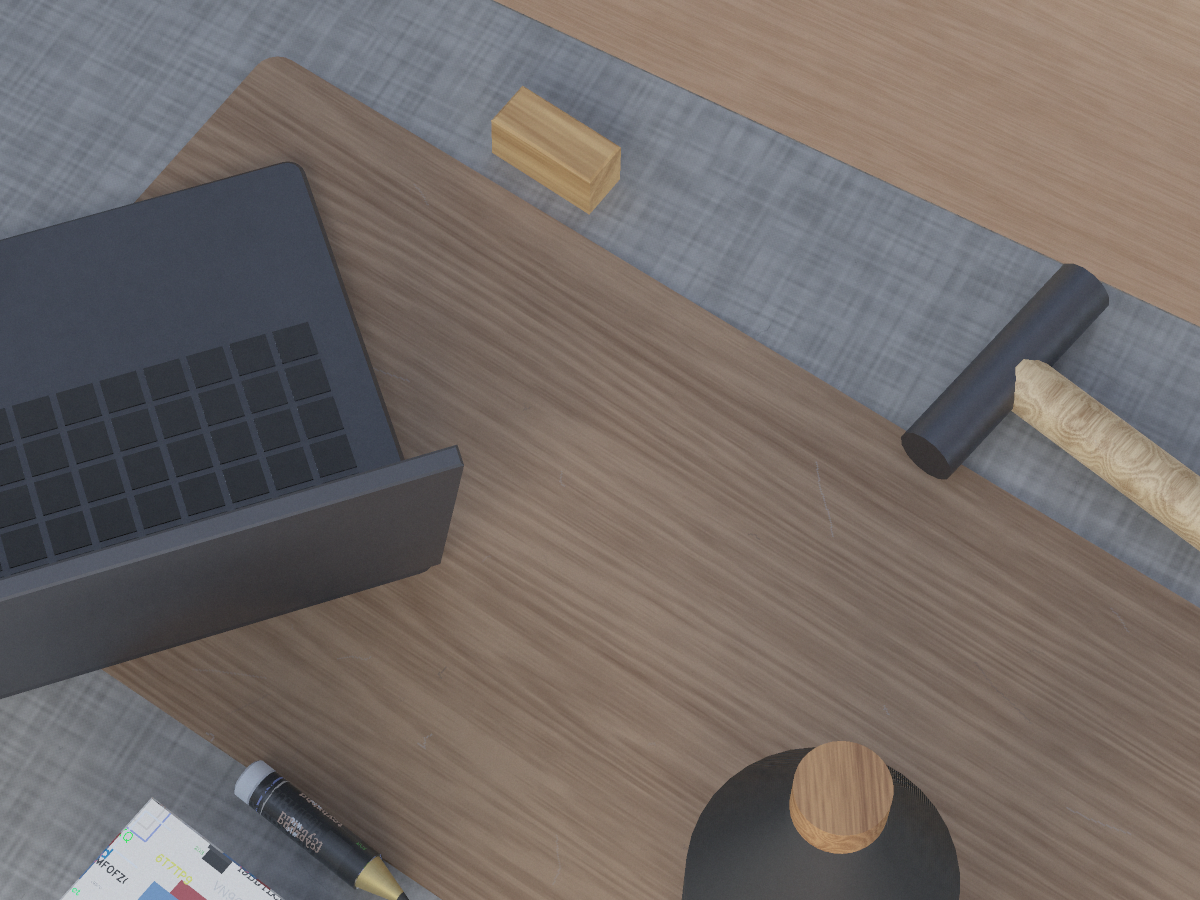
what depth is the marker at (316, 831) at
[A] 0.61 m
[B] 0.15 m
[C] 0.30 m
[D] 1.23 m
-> [D]
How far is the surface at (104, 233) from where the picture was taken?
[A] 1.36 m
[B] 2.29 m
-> [A]
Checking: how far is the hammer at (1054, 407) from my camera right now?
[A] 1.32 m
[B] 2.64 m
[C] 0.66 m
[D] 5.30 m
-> [A]
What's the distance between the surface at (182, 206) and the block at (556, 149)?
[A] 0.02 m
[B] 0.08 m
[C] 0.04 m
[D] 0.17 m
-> [D]
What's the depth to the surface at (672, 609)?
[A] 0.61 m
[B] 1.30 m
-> [B]
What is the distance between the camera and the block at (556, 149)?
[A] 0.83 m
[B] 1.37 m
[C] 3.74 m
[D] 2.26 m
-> [B]
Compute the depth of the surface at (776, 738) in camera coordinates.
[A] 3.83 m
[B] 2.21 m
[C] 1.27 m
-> [C]
